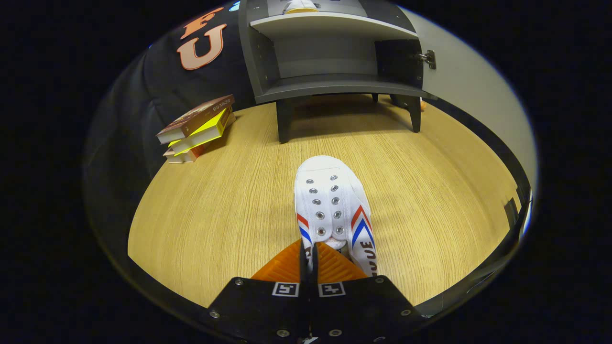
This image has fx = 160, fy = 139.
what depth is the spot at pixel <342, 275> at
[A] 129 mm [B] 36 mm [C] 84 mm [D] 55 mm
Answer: [C] 84 mm
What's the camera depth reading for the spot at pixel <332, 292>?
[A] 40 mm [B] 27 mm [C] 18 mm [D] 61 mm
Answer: [D] 61 mm
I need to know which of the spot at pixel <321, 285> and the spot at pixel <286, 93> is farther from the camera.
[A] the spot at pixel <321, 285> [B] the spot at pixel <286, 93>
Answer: [B] the spot at pixel <286, 93>
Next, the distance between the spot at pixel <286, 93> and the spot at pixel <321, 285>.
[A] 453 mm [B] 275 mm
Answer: [B] 275 mm
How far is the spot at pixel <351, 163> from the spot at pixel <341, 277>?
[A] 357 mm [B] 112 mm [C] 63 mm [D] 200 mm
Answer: [D] 200 mm
